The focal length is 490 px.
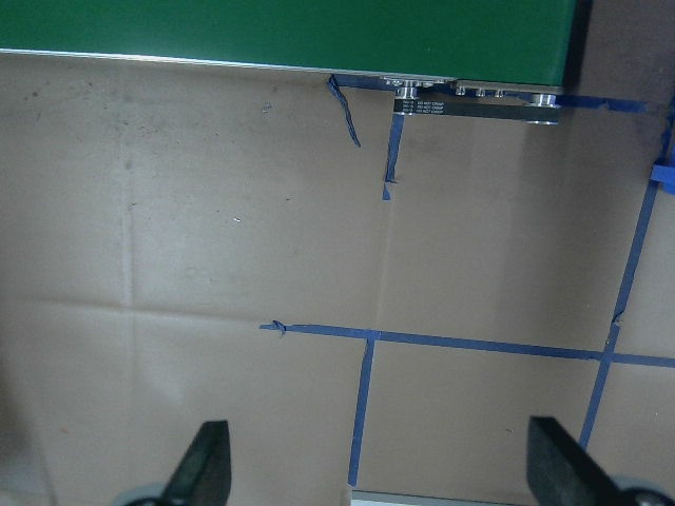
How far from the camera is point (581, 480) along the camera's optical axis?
112mm

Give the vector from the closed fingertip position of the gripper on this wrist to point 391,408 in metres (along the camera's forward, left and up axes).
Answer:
(0.360, -0.044, -0.107)

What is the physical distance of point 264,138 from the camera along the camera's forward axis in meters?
0.45

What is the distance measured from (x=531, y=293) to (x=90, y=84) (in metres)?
0.46

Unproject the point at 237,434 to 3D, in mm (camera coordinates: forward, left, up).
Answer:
(537, 111, -199)

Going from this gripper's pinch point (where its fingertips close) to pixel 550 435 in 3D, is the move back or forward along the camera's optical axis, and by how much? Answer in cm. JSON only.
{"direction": "back", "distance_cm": 2.9}

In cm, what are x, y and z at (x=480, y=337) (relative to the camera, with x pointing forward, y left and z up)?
(49.5, -14.2, -8.6)

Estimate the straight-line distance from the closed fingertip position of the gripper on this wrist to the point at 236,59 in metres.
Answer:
0.30

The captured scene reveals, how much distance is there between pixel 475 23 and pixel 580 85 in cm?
13.6

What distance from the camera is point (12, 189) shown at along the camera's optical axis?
469 mm

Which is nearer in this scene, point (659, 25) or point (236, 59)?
point (236, 59)

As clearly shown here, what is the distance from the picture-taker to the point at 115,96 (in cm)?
44.2

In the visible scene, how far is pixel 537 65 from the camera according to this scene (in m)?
0.36

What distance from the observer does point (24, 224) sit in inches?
18.83

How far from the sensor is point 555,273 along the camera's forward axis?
47.4 cm

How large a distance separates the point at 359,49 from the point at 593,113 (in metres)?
0.22

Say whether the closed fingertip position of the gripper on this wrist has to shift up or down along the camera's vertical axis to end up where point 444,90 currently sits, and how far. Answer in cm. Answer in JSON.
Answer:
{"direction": "up", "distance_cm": 18.3}

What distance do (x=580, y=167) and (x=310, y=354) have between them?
1.034 feet

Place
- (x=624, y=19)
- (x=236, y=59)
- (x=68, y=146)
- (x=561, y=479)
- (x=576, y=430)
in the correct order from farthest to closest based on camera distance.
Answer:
(x=576, y=430)
(x=68, y=146)
(x=624, y=19)
(x=236, y=59)
(x=561, y=479)

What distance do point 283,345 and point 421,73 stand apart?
0.29 meters

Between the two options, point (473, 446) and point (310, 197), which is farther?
point (473, 446)

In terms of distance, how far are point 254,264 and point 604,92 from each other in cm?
35.4

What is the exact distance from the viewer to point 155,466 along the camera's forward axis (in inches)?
21.74

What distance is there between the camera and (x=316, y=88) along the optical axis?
1.426 ft

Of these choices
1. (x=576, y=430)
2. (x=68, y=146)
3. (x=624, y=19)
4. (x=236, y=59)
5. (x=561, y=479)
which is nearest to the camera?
(x=561, y=479)

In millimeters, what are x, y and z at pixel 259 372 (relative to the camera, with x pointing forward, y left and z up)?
(515, 84, -126)

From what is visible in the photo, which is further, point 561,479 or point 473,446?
point 473,446
